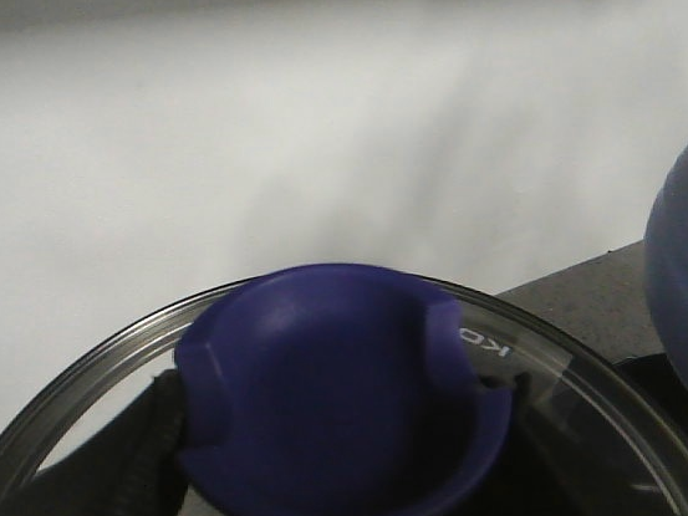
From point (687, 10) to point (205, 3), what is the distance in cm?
36.7

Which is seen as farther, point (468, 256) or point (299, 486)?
point (468, 256)

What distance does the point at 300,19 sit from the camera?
306 mm

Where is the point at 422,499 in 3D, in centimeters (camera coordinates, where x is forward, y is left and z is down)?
(8.8, -1.1, 3.4)

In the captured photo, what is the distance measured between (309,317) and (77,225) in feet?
0.759

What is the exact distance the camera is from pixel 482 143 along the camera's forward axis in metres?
0.420

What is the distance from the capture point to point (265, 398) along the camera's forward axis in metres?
0.105

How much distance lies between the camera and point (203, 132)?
1.024 ft

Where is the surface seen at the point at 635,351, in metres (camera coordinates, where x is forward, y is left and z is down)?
(0.479, -0.223, 0.071)

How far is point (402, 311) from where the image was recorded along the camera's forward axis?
0.360 feet

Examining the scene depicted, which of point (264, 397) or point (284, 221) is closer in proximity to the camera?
point (264, 397)

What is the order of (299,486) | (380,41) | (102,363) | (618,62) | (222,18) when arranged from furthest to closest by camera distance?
1. (618,62)
2. (380,41)
3. (222,18)
4. (102,363)
5. (299,486)

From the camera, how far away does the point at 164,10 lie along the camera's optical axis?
0.272 meters

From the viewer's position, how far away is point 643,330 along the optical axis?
498 millimetres

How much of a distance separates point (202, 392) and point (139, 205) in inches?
9.39

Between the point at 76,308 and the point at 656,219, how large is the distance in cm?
28.3

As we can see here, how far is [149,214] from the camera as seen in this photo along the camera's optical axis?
322 mm
